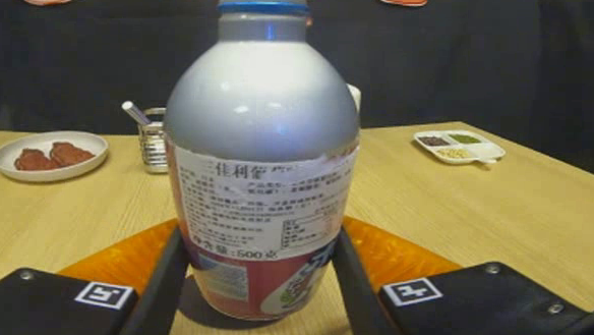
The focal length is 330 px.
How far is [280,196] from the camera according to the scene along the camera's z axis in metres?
0.100

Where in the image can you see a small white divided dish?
(459, 144)

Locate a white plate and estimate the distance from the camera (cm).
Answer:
(49, 154), 49.0 cm

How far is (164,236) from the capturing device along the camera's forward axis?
13.5 centimetres

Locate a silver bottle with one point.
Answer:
(259, 133)

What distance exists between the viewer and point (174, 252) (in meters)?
0.123

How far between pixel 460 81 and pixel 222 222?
0.996 m

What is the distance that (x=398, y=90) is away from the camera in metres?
0.877

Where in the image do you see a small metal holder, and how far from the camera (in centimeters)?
(152, 142), 47.2 centimeters

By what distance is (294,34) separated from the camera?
0.319 feet

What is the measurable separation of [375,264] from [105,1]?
0.866 meters

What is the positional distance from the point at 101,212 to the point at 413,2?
2.964ft

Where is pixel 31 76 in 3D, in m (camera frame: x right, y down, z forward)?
(-0.732, -0.252, 0.672)

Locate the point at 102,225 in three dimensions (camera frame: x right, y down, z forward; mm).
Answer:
(-231, 93, 354)

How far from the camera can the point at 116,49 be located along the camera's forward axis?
0.690 meters

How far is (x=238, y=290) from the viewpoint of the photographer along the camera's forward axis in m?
0.127

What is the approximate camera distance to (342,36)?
0.777m

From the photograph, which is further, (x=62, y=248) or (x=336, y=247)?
(x=62, y=248)

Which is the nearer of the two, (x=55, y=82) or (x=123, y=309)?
(x=123, y=309)

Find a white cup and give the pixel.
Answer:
[356,98]

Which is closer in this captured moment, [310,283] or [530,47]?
[310,283]

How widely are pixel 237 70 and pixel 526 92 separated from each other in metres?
1.191
